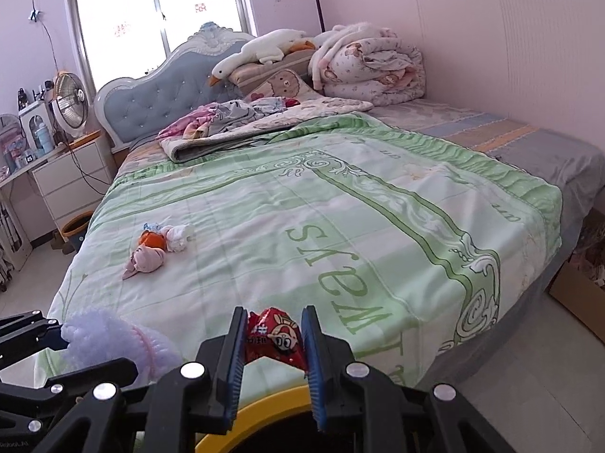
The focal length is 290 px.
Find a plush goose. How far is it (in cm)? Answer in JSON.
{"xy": [259, 50], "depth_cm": 170.3}
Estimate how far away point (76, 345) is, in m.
0.13
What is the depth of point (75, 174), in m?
1.67
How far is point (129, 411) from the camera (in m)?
0.07
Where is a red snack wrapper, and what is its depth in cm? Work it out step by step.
Pixel: (273, 336)
Edge pixels: (275, 360), (281, 310)
Span in the image = √((281 − 275)² + (360 − 310)²) = 50 px
Actual span ≈ 2.1 cm
Distance = focal length × actual span / span in the image = 290 × 2.1 / 50 = 12.2 cm
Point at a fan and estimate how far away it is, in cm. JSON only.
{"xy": [71, 100], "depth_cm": 150.3}
